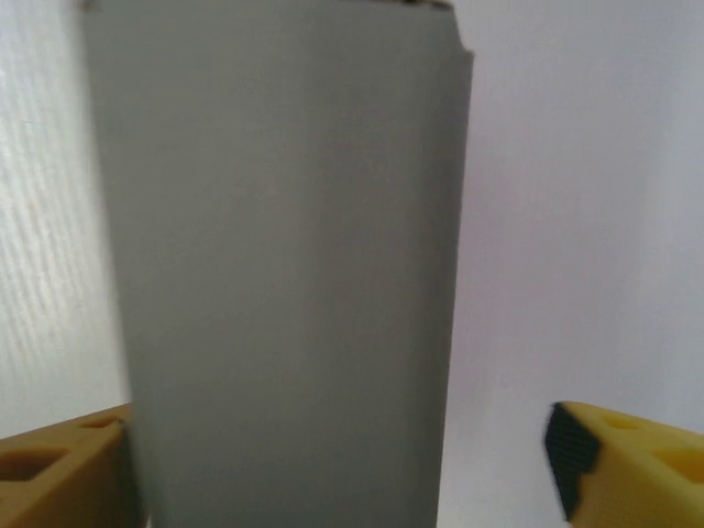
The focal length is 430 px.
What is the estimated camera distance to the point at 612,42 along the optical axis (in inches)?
6.40

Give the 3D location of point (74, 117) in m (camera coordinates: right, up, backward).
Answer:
(-0.088, 0.046, -0.133)

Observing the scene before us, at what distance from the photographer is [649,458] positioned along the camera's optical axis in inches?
2.67

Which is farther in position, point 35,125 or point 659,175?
point 659,175

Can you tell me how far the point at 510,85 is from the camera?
15.9 cm

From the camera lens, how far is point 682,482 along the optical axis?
6.1 centimetres

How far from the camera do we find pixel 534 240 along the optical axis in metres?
0.179

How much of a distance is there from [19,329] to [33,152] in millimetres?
61

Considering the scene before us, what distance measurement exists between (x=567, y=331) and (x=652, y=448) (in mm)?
133

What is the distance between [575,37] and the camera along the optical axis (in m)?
0.159

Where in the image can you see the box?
(287,276)

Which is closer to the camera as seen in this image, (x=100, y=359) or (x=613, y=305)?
(x=100, y=359)

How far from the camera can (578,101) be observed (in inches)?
6.55

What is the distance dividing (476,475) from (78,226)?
0.202 meters

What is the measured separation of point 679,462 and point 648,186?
0.489 feet

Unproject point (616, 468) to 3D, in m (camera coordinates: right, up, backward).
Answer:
(0.042, -0.033, -0.068)

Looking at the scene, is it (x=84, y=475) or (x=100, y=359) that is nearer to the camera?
(x=84, y=475)

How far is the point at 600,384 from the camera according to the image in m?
0.208
